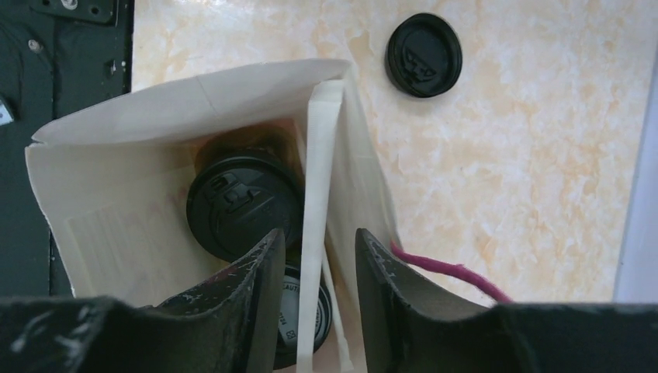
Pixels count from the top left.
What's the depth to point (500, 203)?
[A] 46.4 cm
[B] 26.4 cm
A
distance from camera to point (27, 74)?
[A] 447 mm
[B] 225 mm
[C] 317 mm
C
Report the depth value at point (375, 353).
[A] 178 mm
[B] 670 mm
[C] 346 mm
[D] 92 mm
D
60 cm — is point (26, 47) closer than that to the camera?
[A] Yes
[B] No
A
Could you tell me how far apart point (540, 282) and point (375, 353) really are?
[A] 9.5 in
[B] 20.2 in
B
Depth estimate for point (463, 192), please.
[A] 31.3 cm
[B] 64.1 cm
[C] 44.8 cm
C
